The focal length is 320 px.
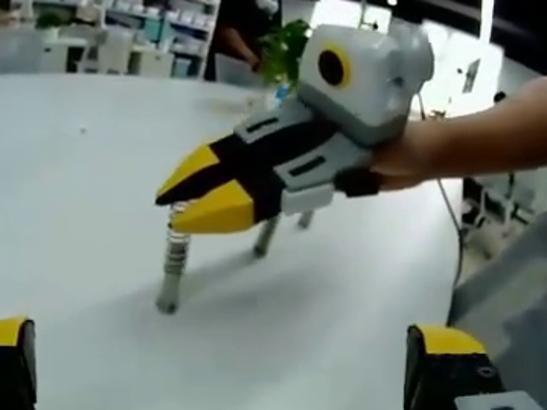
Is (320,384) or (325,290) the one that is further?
(325,290)

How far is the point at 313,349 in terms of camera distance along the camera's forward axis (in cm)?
23.5

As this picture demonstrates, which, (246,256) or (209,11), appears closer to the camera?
(246,256)

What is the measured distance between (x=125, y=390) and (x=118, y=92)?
2.835ft

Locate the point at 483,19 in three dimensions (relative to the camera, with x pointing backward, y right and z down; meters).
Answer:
(-3.175, 3.003, -2.384)

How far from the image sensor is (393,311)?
304 mm

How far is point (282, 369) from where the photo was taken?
0.686ft

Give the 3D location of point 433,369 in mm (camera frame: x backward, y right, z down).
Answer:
(-77, 48, 48)

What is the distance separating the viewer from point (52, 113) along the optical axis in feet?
1.66

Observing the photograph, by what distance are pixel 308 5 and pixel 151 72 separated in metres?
3.59

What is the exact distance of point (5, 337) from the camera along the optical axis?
69 millimetres

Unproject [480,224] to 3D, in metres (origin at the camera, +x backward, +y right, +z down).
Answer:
(-2.964, 2.246, 0.257)

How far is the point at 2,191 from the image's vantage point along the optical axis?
259 mm

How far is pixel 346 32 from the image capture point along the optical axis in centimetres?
17.5

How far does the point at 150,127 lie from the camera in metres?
0.59

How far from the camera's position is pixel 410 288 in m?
0.35

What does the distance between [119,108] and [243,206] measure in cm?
61.5

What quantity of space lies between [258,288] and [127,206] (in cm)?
16.9

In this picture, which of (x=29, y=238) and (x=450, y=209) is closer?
(x=29, y=238)

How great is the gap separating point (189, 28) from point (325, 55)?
5.41 metres

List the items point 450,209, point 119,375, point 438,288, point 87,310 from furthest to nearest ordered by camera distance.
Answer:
point 450,209 > point 438,288 > point 87,310 > point 119,375

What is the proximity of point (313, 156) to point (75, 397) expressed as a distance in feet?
0.68

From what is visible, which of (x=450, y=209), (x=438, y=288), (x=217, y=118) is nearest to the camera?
(x=438, y=288)
